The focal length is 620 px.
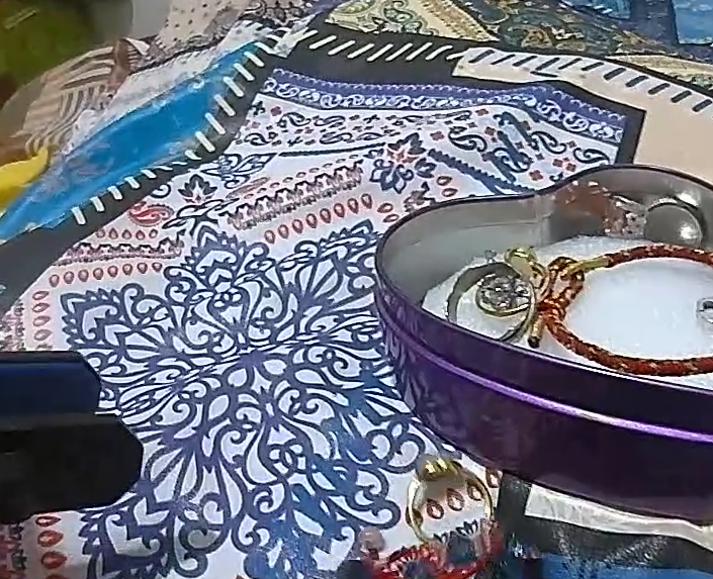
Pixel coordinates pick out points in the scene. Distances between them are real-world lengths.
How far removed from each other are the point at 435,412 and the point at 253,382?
5.2cm

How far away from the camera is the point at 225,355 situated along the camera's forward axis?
17.3 cm

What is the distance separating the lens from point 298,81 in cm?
28.4

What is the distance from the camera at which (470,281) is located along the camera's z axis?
153mm

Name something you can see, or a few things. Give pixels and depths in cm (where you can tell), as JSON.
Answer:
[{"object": "gold ring", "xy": [449, 476]}, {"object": "purple heart-shaped tin", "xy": [606, 408], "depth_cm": 10.5}, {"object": "red-and-gold braided bracelet", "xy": [656, 358]}]

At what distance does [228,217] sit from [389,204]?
0.187ft

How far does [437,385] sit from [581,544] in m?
0.045

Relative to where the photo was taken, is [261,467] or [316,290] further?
[316,290]

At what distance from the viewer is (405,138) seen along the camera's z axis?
0.231 metres

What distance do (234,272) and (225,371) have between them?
0.162 feet

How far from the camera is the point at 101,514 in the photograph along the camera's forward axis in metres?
0.125

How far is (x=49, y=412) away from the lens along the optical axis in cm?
12.6

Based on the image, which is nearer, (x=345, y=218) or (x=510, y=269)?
(x=510, y=269)

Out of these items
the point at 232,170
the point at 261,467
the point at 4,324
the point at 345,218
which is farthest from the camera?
the point at 232,170

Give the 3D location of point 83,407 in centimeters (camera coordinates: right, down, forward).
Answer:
(-6.3, 2.4, 13.1)

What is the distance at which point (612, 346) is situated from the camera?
4.93 inches

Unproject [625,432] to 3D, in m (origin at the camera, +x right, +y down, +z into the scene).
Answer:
(0.049, 0.025, 0.104)

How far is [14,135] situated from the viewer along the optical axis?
0.982 m
